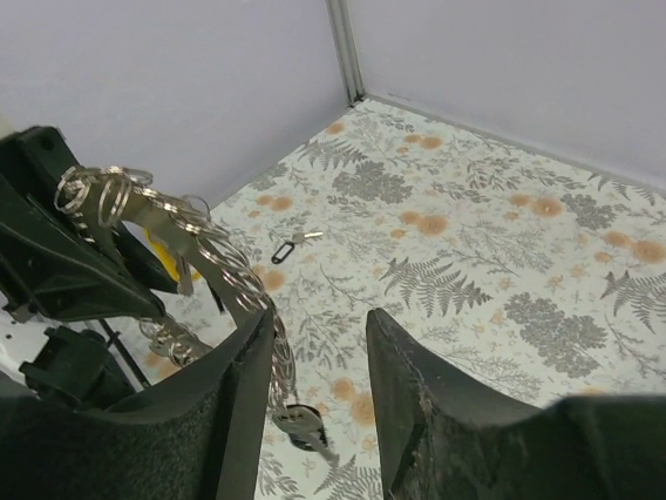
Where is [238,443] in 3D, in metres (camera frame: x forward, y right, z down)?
(0.087, -0.018, 0.037)

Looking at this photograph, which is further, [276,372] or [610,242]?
[610,242]

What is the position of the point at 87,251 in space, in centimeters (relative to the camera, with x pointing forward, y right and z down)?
(24.8, -13.5, 0.1)

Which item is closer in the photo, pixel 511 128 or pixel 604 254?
pixel 604 254

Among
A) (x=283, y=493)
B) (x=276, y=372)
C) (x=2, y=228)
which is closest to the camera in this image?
(x=276, y=372)

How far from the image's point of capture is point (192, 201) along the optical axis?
0.914 metres

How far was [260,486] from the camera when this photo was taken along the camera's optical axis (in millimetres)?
508

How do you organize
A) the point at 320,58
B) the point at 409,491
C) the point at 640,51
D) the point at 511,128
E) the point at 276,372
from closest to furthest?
1. the point at 409,491
2. the point at 276,372
3. the point at 640,51
4. the point at 511,128
5. the point at 320,58

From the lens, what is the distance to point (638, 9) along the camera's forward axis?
1.895ft

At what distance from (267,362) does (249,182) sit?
81.3 centimetres

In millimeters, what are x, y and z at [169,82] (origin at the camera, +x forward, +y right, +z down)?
(788, -282, -288)

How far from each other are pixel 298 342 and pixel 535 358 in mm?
300

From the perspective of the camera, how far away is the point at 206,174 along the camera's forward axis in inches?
36.04

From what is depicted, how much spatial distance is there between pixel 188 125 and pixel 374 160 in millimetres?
352

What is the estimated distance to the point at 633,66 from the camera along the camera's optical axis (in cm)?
61.9

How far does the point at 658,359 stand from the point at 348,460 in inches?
14.33

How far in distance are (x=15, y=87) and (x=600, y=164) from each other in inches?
34.94

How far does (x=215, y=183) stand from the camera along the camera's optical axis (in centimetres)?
93.8

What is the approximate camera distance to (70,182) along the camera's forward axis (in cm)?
20.2

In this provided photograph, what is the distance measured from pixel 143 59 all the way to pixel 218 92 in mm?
150

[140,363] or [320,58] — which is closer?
[140,363]

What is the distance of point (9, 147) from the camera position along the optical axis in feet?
0.816

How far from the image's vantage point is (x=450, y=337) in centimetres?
58.6
